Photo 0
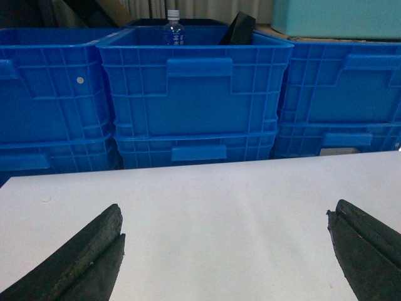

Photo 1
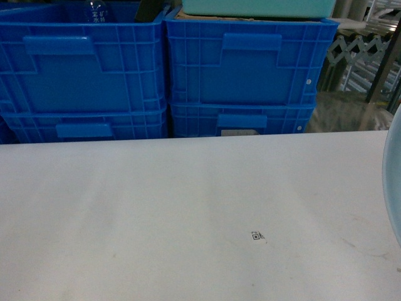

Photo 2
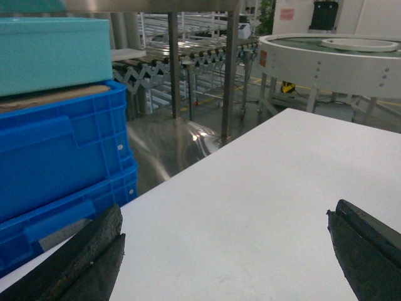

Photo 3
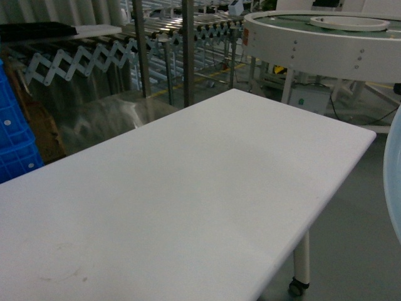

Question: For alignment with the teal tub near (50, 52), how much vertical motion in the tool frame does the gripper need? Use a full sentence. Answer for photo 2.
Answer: The up/down move of the end effector in its own frame that lines it up with the teal tub near (50, 52) is 0.7 centimetres up.

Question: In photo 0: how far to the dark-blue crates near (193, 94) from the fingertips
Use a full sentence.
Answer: Measured at the fingertips, my distance to the dark-blue crates near (193, 94) is 35.4 centimetres.

